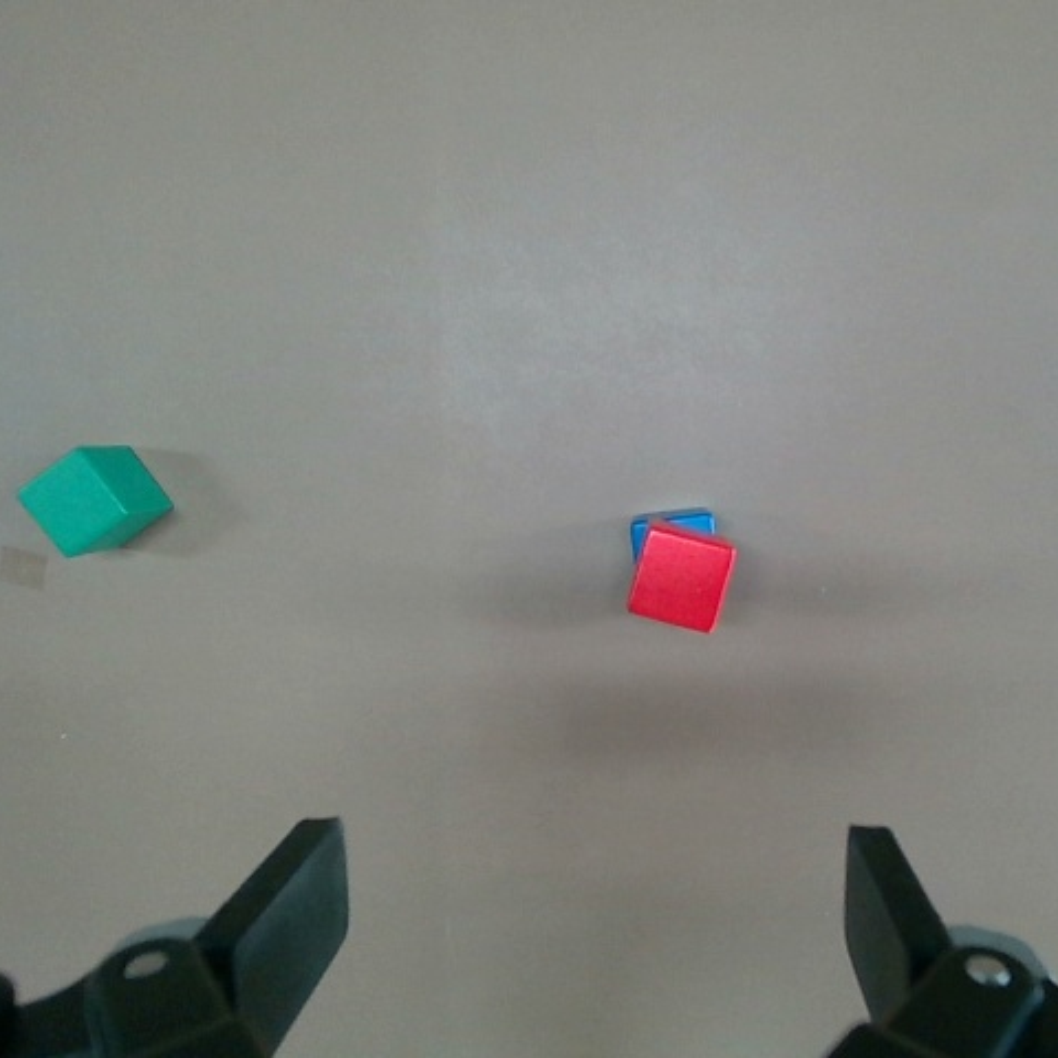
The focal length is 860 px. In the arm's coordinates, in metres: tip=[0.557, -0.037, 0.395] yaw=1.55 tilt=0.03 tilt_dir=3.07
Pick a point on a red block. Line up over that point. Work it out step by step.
Red block: at (682, 580)
Going straight down, the gripper lands at: (634, 595)
Offset right in the picture ≈ 0.026 m
Offset up in the picture ≈ 0.008 m
Picture right, in the arm's axes = (cos(yaw), sin(yaw)) = (cos(1.55), sin(1.55)) = (0.021, 1.000)
Picture up, in the arm's axes = (-sin(yaw), cos(yaw)) = (-1.000, 0.021)
Move = offset right · picture right + offset up · picture up = 0.026 · (0.021, 1.000) + 0.008 · (-1.000, 0.021) = (-0.007, 0.026) m
Goal = tip + move = (0.557, -0.037) + (-0.007, 0.026) = (0.550, -0.011) m
Distance to move = √((-0.007)² + 0.026²) = 0.027 m
Lined up to begin with (within 0.02 m)? 0.027 ≥ 0.02, so no
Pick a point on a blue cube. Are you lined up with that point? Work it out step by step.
Blue cube: at (702, 523)
Going straight down, the gripper lands at: (634, 595)
Offset right in the picture ≈ 0.039 m
Offset up in the picture ≈ 0.035 m
Picture right, in the arm's axes = (cos(yaw), sin(yaw)) = (cos(1.55), sin(1.55)) = (0.021, 1.000)
Picture up, in the arm's axes = (-sin(yaw), cos(yaw)) = (-1.000, 0.021)
Move = offset right · picture right + offset up · picture up = 0.039 · (0.021, 1.000) + 0.035 · (-1.000, 0.021) = (-0.034, 0.040) m
Goal = tip + move = (0.557, -0.037) + (-0.034, 0.040) = (0.523, 0.003) m
Distance to move = √((-0.034)² + 0.040²) = 0.052 m
Lined up (within 0.02 m)? 0.052 ≥ 0.02, so no
